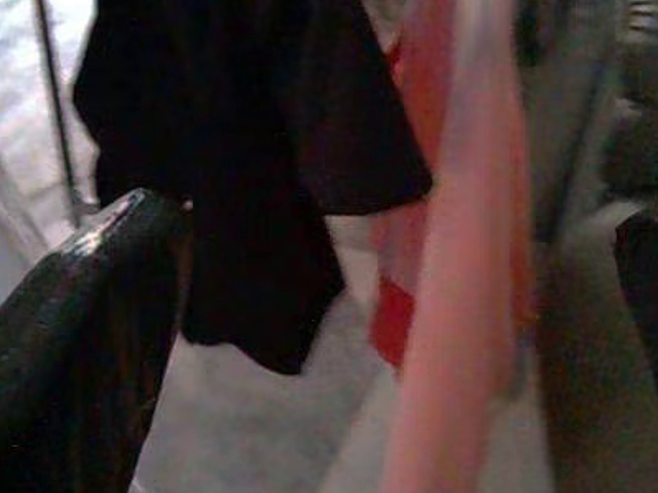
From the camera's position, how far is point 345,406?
82.2 cm

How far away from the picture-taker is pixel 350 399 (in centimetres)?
82.7

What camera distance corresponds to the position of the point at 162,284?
87 millimetres

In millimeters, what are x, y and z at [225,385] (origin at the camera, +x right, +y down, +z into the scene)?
(-128, 169, 845)

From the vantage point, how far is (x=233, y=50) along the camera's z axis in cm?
32.0

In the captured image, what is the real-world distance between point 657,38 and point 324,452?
569mm

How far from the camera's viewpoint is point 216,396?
83.7 centimetres

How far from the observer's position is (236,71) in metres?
0.329

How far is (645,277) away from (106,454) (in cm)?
7.3

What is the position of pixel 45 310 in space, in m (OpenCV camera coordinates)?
(-0.028, 0.006, 0.067)

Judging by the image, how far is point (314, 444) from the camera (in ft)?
2.616

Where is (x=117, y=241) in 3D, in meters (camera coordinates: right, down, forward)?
(-0.025, -0.001, 0.079)

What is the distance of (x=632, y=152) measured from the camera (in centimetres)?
46.4

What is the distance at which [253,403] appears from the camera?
0.831 metres
